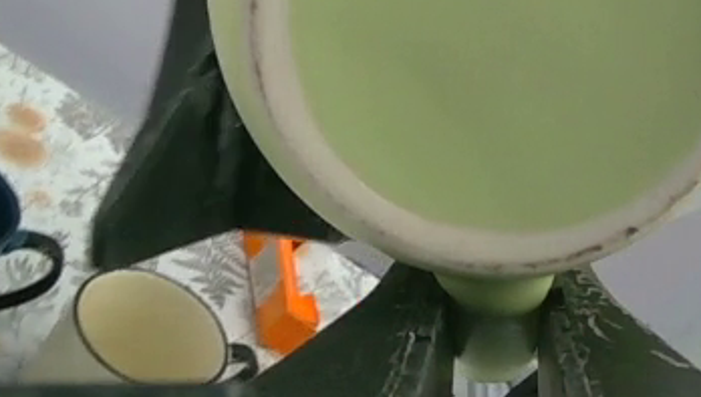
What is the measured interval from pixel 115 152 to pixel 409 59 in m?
0.699

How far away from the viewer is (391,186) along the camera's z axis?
0.095m

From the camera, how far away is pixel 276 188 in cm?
28.9

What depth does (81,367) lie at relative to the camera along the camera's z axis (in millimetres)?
469

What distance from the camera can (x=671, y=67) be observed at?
0.291 ft

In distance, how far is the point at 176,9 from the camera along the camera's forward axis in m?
0.279

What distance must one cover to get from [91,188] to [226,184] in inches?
18.21

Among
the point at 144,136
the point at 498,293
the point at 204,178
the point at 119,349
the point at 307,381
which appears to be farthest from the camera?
the point at 119,349

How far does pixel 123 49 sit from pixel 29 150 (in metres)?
0.183

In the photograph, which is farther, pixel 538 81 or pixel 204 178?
pixel 204 178

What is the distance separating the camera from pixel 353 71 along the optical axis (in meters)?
0.091

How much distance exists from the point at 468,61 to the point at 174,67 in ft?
0.594

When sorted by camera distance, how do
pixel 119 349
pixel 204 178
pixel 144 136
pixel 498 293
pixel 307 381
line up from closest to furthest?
pixel 307 381
pixel 498 293
pixel 144 136
pixel 204 178
pixel 119 349

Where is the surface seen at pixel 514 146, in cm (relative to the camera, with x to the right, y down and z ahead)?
(1.8, -0.6, 9.3)

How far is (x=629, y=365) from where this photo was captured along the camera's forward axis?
83mm

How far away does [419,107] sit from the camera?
0.303 feet

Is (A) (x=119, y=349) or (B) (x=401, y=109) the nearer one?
(B) (x=401, y=109)

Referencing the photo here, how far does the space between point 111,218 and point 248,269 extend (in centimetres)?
53.0

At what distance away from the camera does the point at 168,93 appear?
0.815 feet

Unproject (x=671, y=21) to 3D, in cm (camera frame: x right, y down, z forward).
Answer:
(3.4, -1.9, 8.7)

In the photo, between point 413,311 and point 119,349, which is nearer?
point 413,311

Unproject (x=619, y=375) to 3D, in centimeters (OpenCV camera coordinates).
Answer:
(2.6, 1.7, 8.0)

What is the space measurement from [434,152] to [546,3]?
0.79 inches
